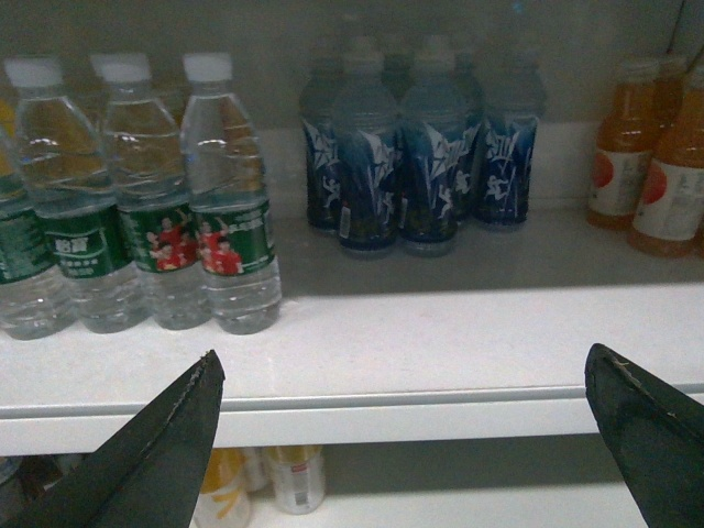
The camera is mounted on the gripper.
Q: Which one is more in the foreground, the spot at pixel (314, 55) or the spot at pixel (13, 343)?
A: the spot at pixel (13, 343)
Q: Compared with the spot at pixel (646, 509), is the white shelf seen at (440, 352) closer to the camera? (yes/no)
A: no
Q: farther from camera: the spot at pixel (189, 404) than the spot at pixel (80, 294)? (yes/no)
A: no
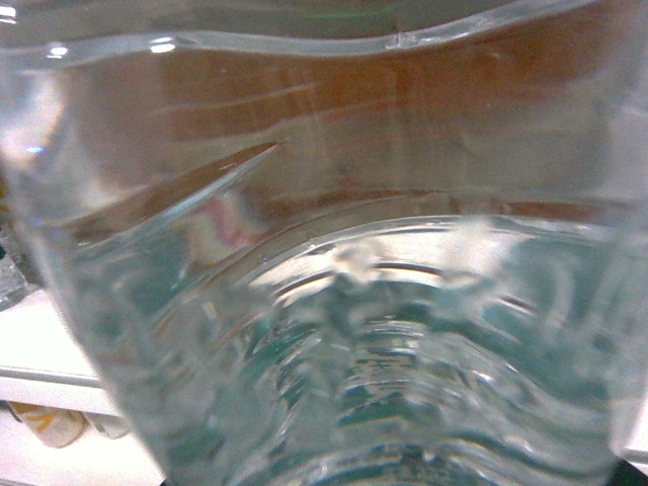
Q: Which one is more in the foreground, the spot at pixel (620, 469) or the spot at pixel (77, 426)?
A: the spot at pixel (620, 469)
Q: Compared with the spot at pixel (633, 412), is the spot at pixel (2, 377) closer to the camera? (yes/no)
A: no
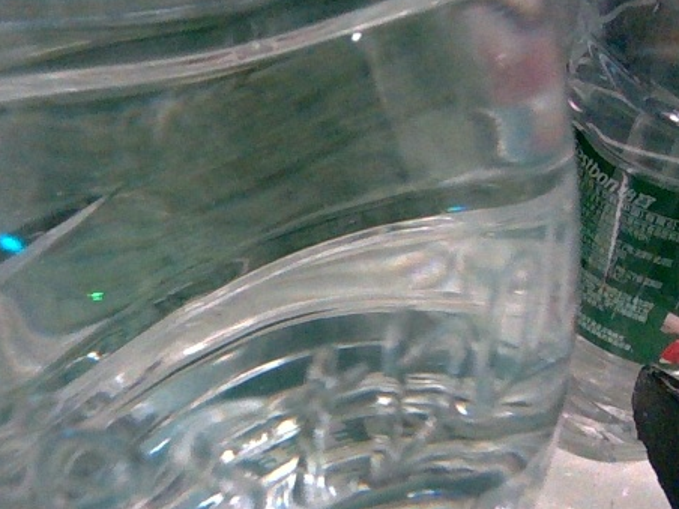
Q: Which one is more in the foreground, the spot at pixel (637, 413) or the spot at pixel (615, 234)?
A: the spot at pixel (637, 413)
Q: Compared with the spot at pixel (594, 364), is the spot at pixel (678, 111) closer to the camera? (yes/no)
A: yes
